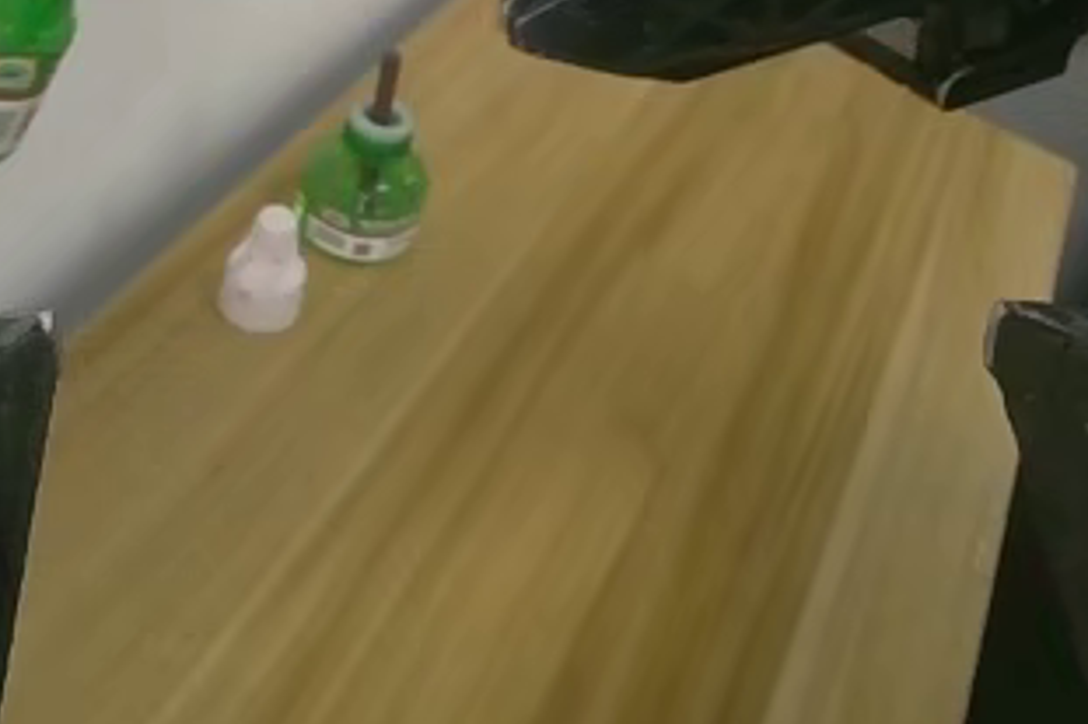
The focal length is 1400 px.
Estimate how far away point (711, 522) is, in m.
0.40
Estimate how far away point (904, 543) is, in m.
0.42
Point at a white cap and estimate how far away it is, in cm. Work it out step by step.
Location: (267, 274)
Edges: (253, 329), (284, 207)
Apparent span = sqrt((284 - 253)**2 + (329 - 207)**2) = 126 px
True span ~ 3.9 cm
Depth = focal length * true span / apparent span = 1400 * 3.9 / 126 = 43.3 cm
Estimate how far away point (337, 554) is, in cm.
37.0
